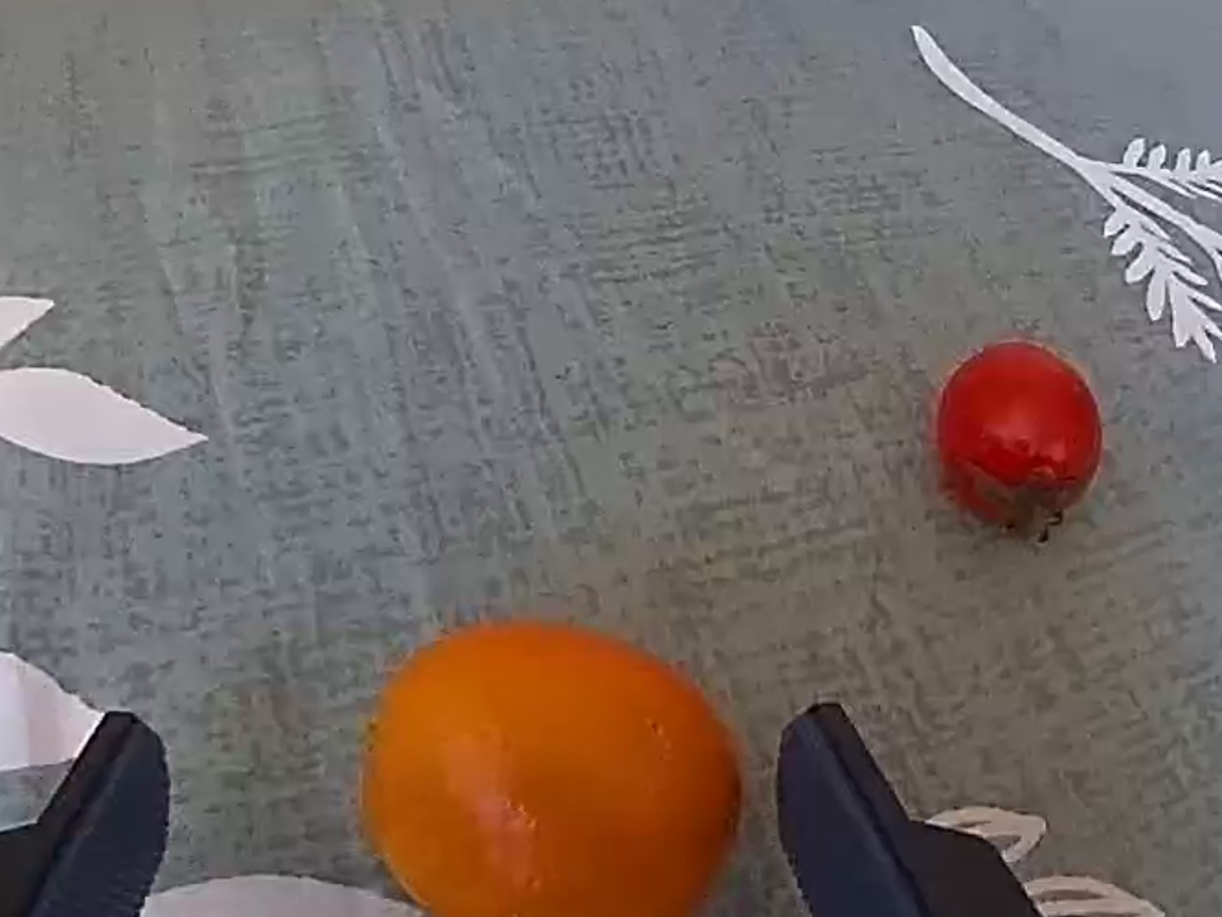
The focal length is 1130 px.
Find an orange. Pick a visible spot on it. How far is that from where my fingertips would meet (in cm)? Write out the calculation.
Where the fingertips would meet: at (467, 728), depth ≈ 13.1 cm
Orange: at (550, 783), depth ≈ 10.7 cm
Forward = object depth − fingertip depth = 10.7 − 13.1 = -2.4 cm
Right of the fingertips ≈ 0.8 cm
Down from the fingertips ≈ 0.0 cm
Distance = √(forward² + right² + down²) = √((-2.4)² + 0.8² + 0.0²) = 2.5 cm
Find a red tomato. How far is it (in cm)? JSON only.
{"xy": [1018, 436], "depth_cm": 15.0}
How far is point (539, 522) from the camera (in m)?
0.161
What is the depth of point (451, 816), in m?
0.109
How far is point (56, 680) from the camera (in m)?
0.141
